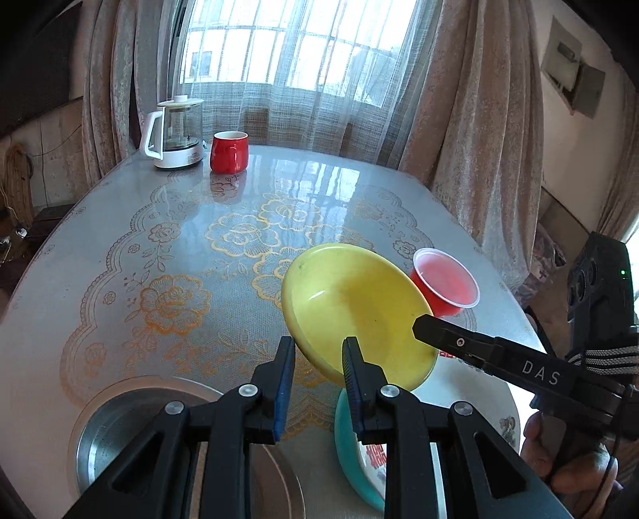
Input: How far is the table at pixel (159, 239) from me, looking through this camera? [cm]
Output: 30.9cm
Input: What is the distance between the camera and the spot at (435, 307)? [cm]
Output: 29.3cm
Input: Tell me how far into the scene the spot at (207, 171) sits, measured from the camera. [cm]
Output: 48.6cm
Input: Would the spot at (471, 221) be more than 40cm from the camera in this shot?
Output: yes
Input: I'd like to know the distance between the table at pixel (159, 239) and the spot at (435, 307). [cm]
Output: 40.3cm
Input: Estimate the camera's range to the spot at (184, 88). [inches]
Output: 24.9in
